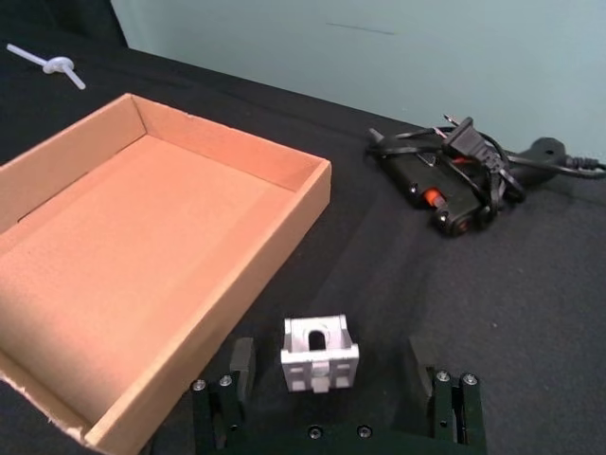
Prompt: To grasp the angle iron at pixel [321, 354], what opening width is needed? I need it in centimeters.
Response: 4

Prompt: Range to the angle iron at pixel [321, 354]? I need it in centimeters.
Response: 17

